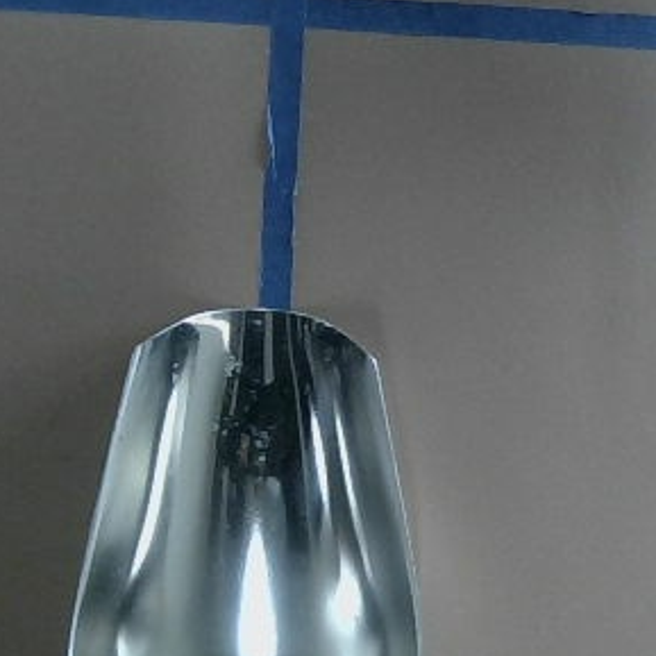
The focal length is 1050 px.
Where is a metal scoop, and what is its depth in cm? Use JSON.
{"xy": [241, 650], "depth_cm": 30.2}
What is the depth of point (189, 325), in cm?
31.2
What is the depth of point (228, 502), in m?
0.303
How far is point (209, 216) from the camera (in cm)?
31.8
